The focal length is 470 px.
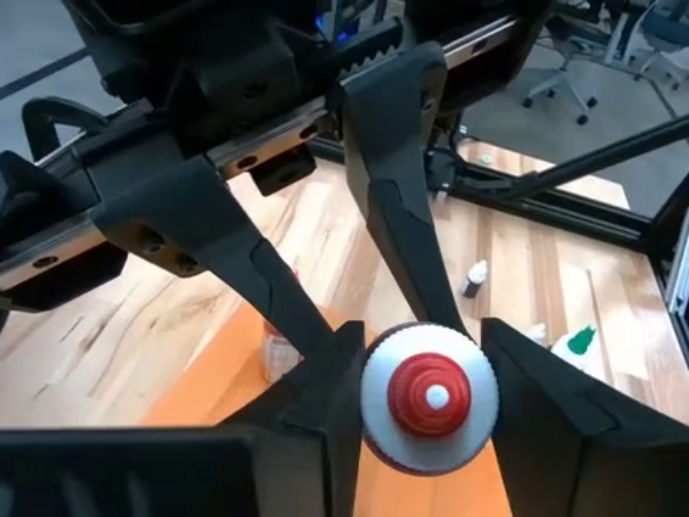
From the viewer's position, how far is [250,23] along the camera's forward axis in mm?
119

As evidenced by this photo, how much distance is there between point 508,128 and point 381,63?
2952 mm

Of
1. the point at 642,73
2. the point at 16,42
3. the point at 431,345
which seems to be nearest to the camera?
the point at 431,345

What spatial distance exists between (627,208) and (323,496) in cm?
75.7

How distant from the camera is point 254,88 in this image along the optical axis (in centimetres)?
12.7

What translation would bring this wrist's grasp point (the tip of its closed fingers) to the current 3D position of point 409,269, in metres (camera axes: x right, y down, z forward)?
(-0.003, -0.017, 0.013)

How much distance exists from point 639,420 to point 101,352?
0.419 metres

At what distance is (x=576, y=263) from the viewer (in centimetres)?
58.5

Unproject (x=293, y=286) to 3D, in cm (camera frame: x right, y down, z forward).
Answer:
(-1.3, 0.7, 11.9)

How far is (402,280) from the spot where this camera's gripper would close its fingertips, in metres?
0.025

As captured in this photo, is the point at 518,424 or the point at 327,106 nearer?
the point at 518,424

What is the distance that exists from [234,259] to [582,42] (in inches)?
146.89

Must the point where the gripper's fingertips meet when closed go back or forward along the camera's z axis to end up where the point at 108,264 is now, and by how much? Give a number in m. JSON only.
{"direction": "forward", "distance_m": 0.054}

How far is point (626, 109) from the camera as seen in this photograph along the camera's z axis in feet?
11.241

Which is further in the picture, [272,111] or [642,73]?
[642,73]

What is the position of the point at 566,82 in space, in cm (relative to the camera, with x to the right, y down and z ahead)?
(163.2, -129.4, 328.3)

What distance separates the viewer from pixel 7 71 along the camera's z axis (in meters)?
2.433

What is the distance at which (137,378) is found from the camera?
38.7 cm

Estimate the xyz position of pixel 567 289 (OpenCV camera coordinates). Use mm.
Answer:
(274, 38, 547)

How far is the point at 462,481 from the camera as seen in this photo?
14.19 inches

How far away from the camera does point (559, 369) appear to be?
0.074m

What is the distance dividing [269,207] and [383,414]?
49.9 cm

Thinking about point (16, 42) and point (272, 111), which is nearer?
point (272, 111)

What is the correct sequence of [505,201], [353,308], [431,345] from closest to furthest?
1. [431,345]
2. [353,308]
3. [505,201]

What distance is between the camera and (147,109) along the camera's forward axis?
129 mm

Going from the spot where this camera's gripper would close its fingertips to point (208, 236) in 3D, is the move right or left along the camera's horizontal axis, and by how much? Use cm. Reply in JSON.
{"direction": "left", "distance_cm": 5.3}

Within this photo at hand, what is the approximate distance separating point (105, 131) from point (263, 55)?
44 millimetres
